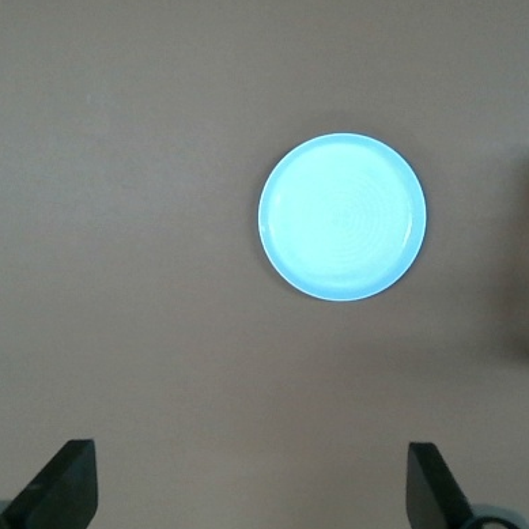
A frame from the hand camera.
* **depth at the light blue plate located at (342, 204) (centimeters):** 60
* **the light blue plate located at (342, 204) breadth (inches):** 7
